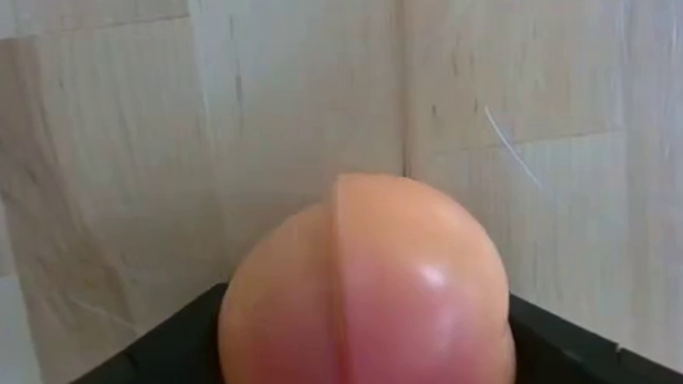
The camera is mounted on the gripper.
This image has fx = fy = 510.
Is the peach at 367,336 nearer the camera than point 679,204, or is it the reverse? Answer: the peach at 367,336
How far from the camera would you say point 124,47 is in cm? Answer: 10.1 centimeters
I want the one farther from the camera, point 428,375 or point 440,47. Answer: point 440,47
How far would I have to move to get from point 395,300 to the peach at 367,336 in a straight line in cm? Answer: 0.7 centimeters
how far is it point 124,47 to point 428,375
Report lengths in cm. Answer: 8.3 centimeters
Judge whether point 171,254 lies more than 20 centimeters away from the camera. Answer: no
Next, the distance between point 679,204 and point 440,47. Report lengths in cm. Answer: 6.6 centimeters
